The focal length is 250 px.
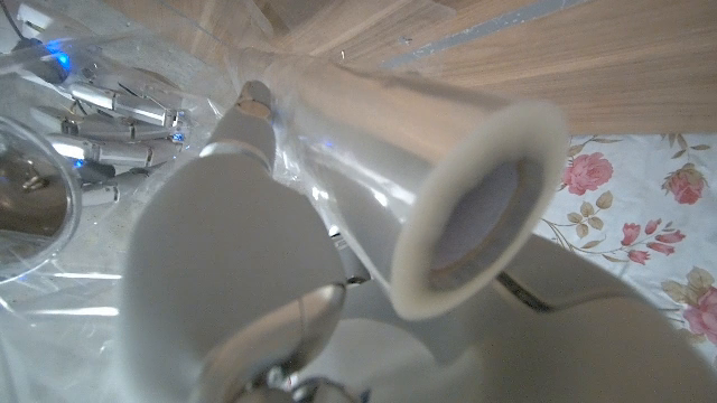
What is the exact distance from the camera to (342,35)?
15.78 inches

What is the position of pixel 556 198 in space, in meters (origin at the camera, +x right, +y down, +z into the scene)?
(0.359, -0.015, 0.440)

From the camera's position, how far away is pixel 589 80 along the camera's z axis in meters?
0.311

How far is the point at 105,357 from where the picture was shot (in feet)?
2.386

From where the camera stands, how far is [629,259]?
0.354 m

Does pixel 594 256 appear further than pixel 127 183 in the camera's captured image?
Yes

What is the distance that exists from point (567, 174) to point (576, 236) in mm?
101

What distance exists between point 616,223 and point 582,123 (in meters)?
0.149

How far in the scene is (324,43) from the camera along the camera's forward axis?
1.438ft

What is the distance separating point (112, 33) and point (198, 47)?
220 mm

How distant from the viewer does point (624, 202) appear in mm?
370

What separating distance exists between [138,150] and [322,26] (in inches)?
12.41

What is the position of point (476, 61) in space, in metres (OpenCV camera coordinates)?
(0.174, -0.190, 0.351)

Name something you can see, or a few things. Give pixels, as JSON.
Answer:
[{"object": "cling film roll", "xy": [448, 185]}, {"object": "bell", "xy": [30, 206]}]

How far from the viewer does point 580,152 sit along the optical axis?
0.424 metres

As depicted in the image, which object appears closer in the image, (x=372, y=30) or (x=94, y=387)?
(x=372, y=30)

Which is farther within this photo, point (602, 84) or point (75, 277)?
point (75, 277)

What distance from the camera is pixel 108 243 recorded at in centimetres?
68.2
